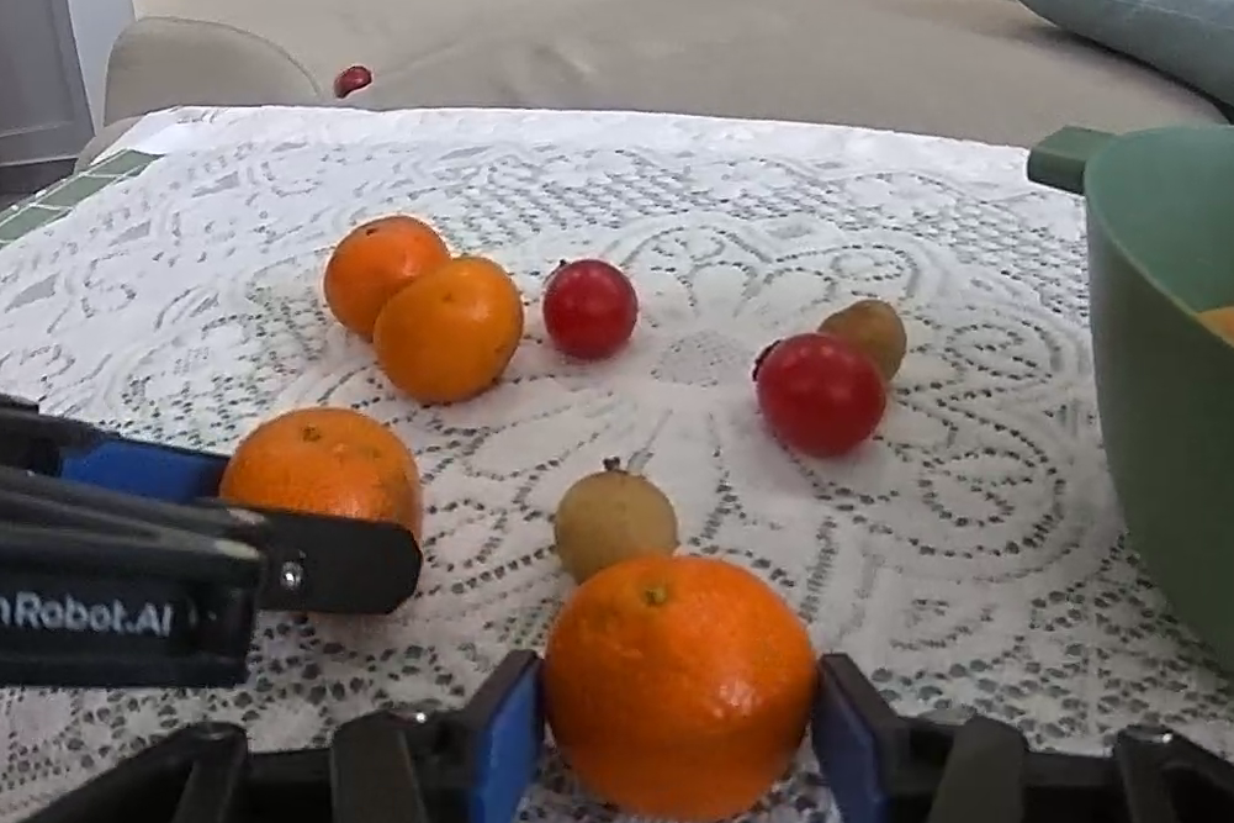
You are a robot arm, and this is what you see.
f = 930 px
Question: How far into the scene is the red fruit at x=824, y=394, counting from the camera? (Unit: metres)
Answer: Relative to the camera, the red fruit at x=824, y=394 sits at a depth of 0.227 m.

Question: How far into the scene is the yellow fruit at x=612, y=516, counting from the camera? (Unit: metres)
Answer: Relative to the camera, the yellow fruit at x=612, y=516 sits at a depth of 0.190 m.

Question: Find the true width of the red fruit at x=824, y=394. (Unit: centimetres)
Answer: Edge to edge, the red fruit at x=824, y=394 spans 3.1 cm.

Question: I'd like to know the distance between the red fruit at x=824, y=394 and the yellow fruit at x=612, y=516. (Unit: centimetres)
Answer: Going straight from the red fruit at x=824, y=394 to the yellow fruit at x=612, y=516 covers 6.8 cm.

